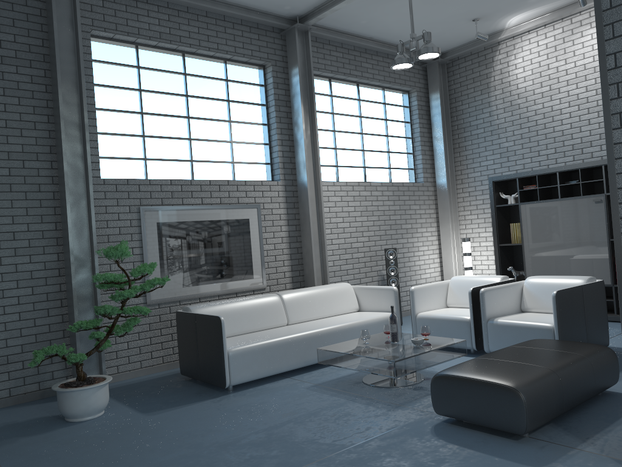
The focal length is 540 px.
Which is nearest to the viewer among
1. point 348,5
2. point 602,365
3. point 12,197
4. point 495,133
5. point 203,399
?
point 602,365

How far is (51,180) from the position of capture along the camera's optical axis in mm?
5035

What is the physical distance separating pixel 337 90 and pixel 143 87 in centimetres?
291

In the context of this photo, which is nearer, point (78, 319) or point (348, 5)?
point (78, 319)

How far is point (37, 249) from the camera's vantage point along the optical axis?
492 cm

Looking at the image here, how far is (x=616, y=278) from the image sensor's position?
20.9 feet

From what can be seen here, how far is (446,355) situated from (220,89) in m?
4.07

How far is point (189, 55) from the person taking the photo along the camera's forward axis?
620cm

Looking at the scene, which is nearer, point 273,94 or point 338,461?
point 338,461

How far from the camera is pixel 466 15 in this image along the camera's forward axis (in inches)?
276

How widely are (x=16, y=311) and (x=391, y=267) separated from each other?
446 cm

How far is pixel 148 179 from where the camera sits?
5.79 m

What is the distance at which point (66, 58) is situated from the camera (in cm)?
498

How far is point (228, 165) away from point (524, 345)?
3.94 m

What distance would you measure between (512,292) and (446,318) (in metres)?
0.69

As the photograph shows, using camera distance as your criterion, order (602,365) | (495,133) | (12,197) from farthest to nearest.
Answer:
(495,133) → (12,197) → (602,365)

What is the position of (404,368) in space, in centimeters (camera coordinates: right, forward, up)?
(70, 404, -101)

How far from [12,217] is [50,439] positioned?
6.86 ft

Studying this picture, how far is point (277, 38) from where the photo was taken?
269 inches

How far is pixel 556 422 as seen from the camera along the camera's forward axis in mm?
3332

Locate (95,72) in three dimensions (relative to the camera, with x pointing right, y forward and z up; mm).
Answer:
(-2216, 5544, 1653)

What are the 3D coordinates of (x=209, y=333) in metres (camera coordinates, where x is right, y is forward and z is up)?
(-0.88, 4.66, -0.87)

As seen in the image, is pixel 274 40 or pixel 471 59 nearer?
pixel 274 40
